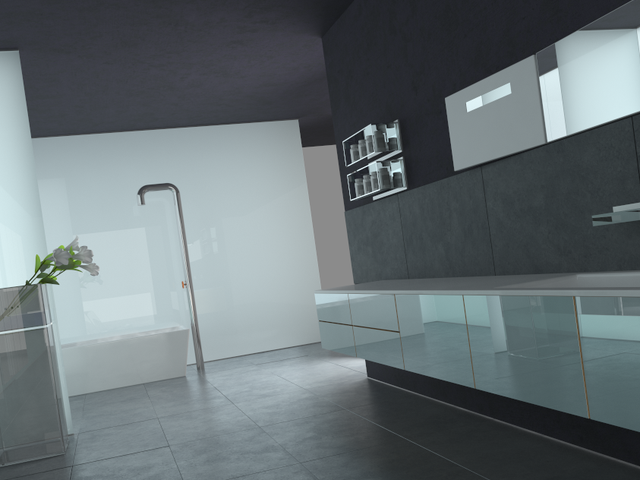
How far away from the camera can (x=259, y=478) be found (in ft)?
14.1

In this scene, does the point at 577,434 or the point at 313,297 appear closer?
the point at 577,434

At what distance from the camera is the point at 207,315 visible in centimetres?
1074

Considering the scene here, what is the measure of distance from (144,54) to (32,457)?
420 centimetres

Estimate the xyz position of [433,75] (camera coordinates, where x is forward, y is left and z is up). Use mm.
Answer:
(5299, -880, 1269)

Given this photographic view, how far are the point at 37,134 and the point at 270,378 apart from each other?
16.9ft

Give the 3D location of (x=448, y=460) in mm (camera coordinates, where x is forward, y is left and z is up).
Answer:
(4182, -808, -1388)

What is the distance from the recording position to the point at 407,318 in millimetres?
4494

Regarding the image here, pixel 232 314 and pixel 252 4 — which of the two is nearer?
pixel 252 4

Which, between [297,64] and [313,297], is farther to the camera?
[313,297]

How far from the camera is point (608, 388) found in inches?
108

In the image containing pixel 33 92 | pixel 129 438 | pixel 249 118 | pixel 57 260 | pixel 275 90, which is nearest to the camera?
pixel 57 260

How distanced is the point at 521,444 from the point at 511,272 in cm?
113

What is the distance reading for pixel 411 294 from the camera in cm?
439

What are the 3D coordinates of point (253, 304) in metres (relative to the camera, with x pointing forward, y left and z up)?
(10.99, 1.08, -1.07)

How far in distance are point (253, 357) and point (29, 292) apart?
5191mm

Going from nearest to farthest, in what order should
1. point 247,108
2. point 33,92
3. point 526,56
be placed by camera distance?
point 526,56, point 33,92, point 247,108

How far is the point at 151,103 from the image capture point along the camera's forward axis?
30.3 feet

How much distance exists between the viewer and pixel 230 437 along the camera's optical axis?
5533 millimetres

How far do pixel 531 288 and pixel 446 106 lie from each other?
2076 mm

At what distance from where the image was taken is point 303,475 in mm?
4273

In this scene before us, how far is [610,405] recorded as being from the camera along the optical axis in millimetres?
2736

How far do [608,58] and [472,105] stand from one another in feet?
3.98
